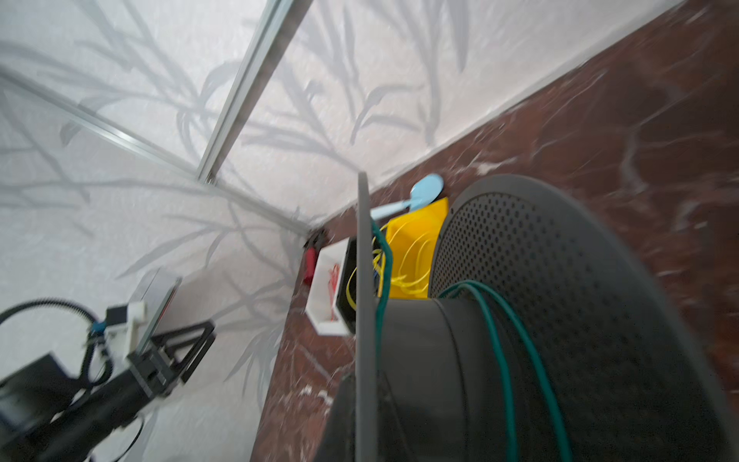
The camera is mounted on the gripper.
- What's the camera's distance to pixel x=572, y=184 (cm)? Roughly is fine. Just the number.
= 33
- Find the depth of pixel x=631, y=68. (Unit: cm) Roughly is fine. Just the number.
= 33
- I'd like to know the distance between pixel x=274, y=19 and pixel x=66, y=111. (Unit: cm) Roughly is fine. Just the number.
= 67
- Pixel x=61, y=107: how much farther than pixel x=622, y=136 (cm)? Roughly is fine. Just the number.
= 36
